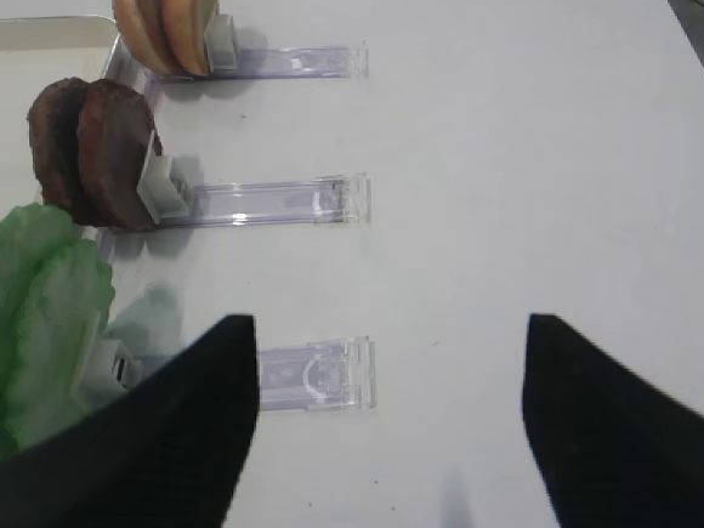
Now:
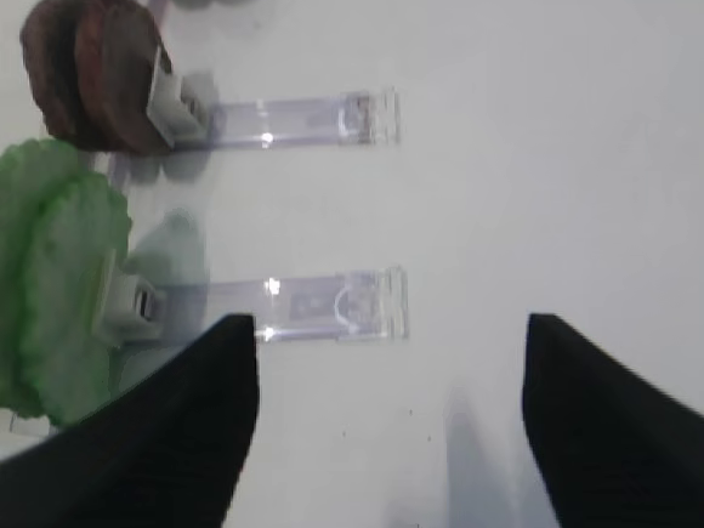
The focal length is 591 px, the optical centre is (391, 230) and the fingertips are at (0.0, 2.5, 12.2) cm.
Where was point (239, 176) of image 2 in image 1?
[219, 253]
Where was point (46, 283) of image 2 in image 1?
[36, 336]
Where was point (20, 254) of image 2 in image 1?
[15, 306]
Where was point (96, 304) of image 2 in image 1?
[76, 366]
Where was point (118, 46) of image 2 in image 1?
[117, 127]
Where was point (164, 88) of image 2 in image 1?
[155, 167]
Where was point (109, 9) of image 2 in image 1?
[111, 94]
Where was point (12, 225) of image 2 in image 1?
[11, 279]
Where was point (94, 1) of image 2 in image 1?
[98, 87]
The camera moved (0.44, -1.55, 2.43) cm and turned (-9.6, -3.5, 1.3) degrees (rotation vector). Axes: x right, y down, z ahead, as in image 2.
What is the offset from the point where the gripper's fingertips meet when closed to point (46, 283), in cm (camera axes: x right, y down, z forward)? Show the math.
Same point in image 1: (36, 336)
Lens distortion: small
Without the rotation = (36, 336) rotated by (9.6, 3.5, -1.3) degrees = (90, 241)
Shift in x = 90 − 46 = 44 px
Pixels from centre = 90 − 391 = -301 px
Depth = (focal length × move right − pixels from centre × move ahead) ÷ shift = (591 × 0.44 − (-301) × 2.43) ÷ 44 = (260.04 − (-731.43)) ÷ 44 = 991.47 ÷ 44 = 22.5 cm
Right of the camera = (x − centre x) × depth ÷ focal length = (46 − 391) × 22.5 ÷ 591 = -13.1 cm
Down from the camera = (y − centre y) × depth ÷ focal length = (283 − 230) × 22.5 ÷ 591 = 2.0 cm
From the fingertips = (right, down, depth) − fingertips = (-13.1, 2.0, 22.5) − (0.0, 2.5, 12.2) = (-13.1, -0.5, 10.3) cm
Would closing now pinch that exact spot? no
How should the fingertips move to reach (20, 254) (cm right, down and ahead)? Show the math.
Same point in image 1: (15, 306)
Lens distortion: small
Without the rotation = (15, 306) rotated by (9.6, 3.5, -1.3) degrees = (67, 213)
Shift in x = 67 − 20 = 47 px
Pixels from centre = 67 − 391 = -324 px
Depth = (focal length × move right − pixels from centre × move ahead) ÷ shift = (591 × 0.44 − (-324) × 2.43) ÷ 47 = (260.04 − (-787.32)) ÷ 47 = 1047.36 ÷ 47 = 22.3 cm
Right of the camera = (x − centre x) × depth ÷ focal length = (20 − 391) × 22.3 ÷ 591 = -14.0 cm
Down from the camera = (y − centre y) × depth ÷ focal length = (254 − 230) × 22.3 ÷ 591 = 0.9 cm
From the fingertips = (right, down, depth) − fingertips = (-14.0, 0.9, 22.3) − (0.0, 2.5, 12.2) = (-14.0, -1.6, 10.1) cm
Would closing now pinch that exact spot? no
